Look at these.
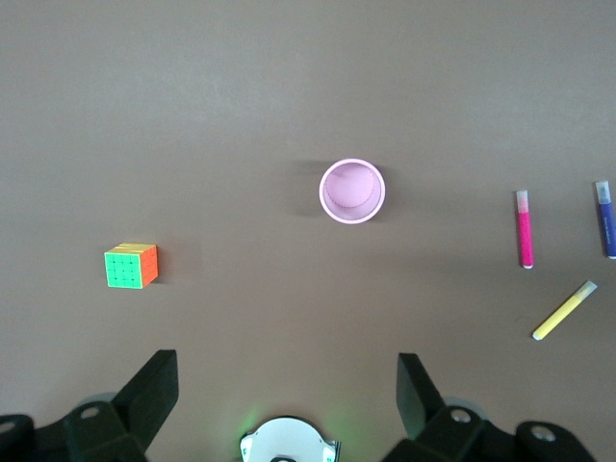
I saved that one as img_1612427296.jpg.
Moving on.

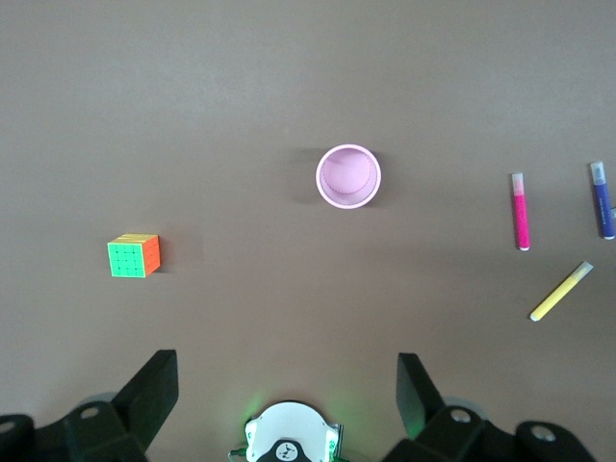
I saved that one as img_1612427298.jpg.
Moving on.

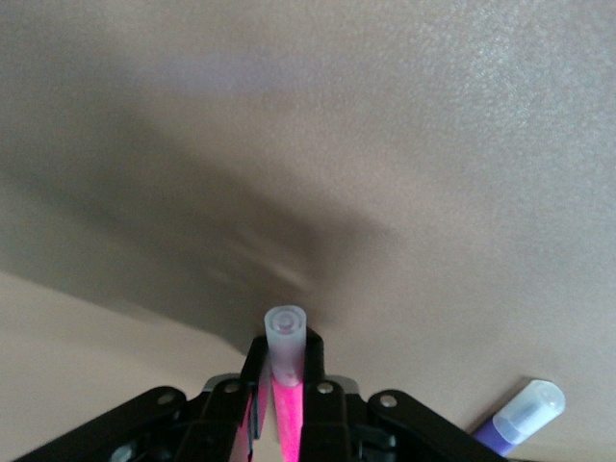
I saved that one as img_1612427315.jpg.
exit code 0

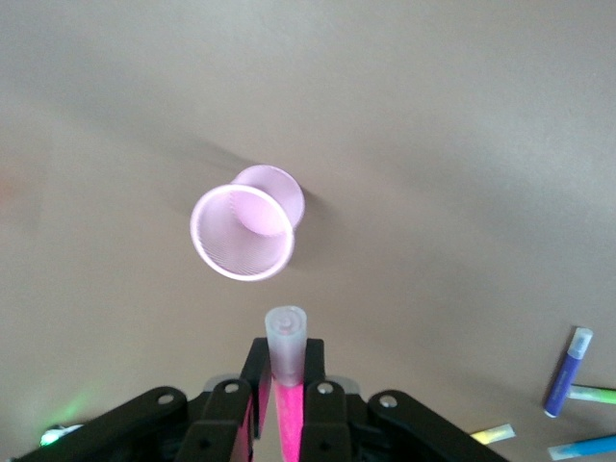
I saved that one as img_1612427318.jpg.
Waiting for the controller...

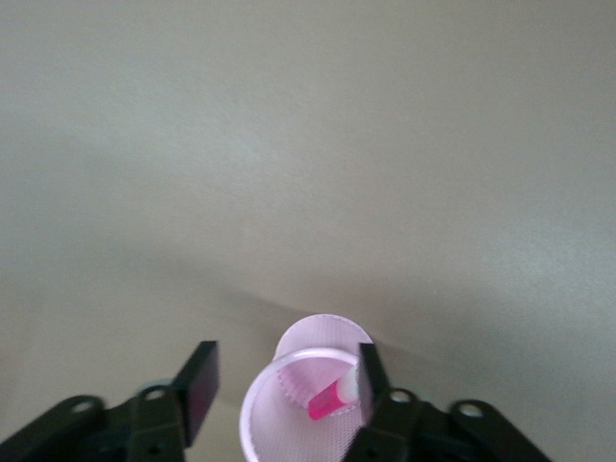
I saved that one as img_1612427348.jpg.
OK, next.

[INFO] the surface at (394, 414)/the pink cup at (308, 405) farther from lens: pink cup at (308, 405)
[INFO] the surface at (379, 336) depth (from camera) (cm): 29
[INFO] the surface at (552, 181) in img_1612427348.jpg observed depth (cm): 28
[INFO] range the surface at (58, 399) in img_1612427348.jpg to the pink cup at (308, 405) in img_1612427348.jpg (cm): 22
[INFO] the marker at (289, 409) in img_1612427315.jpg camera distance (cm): 16
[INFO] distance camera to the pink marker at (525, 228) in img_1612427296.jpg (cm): 59
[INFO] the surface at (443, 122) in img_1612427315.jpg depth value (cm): 9
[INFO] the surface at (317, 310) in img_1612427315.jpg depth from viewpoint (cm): 13
